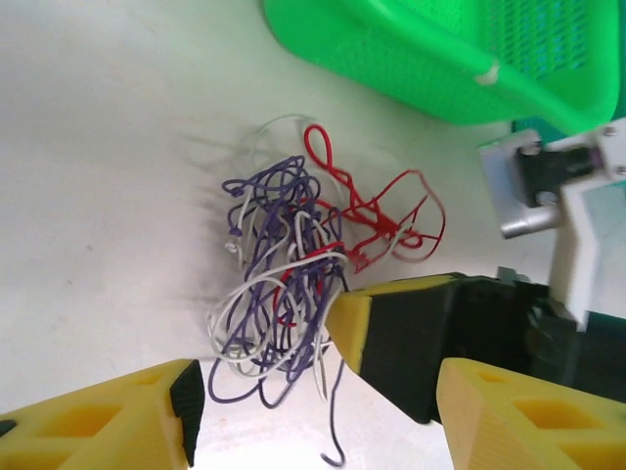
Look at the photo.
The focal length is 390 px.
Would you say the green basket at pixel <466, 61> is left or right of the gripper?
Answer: right
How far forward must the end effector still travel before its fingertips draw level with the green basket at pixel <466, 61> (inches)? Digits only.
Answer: 4.7
